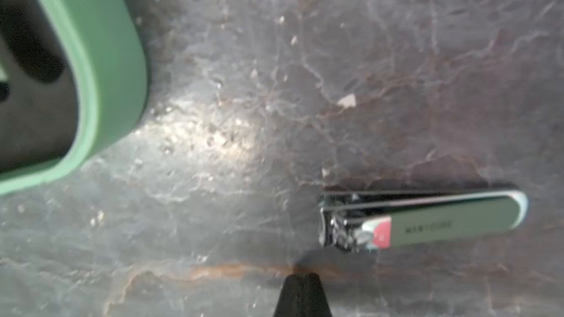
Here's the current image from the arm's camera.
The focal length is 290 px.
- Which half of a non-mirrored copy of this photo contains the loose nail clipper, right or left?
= right
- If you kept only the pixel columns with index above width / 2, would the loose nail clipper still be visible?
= yes
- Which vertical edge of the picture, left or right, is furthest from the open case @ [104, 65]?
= right
